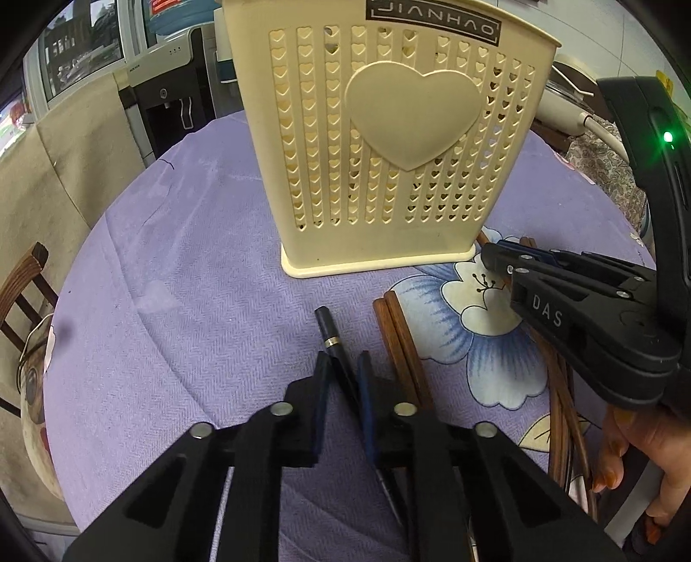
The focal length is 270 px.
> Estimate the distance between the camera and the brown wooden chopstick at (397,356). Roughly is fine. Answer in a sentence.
I'd say 13 centimeters.
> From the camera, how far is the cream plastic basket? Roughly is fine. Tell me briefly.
Looks like 9 centimeters.
